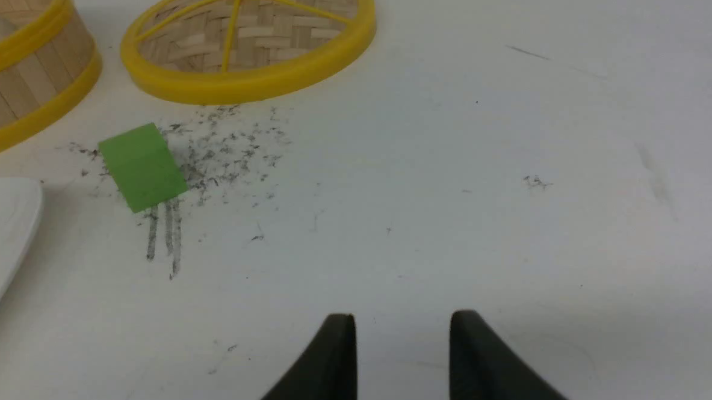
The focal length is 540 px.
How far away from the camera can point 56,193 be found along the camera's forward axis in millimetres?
364

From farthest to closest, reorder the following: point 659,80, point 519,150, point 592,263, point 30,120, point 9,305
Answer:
point 30,120, point 659,80, point 519,150, point 9,305, point 592,263

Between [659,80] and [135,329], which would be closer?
[135,329]

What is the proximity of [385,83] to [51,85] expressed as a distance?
0.832 feet

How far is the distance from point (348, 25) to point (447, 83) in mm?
104

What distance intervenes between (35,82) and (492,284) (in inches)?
14.25

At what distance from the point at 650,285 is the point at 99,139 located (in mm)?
369

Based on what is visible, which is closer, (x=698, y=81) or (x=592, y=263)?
(x=592, y=263)

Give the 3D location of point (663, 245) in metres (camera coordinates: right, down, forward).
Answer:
(0.154, 0.023, 0.268)

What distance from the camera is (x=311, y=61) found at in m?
0.421

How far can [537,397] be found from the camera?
0.079 m

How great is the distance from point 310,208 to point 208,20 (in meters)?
0.227

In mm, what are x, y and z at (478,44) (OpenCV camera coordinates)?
(100, -127, 446)

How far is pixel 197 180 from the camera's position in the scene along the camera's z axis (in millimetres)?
356

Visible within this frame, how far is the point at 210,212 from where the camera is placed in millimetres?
330

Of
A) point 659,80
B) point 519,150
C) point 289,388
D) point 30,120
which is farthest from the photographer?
point 30,120

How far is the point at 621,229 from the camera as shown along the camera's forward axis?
280mm

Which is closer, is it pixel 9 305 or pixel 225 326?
pixel 225 326

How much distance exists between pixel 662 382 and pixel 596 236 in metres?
0.083

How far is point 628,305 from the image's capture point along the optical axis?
9.65 inches

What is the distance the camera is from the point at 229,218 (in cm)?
32.5

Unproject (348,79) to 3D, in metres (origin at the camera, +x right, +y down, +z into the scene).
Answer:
(-0.006, -0.094, 0.429)

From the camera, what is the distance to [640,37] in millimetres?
422
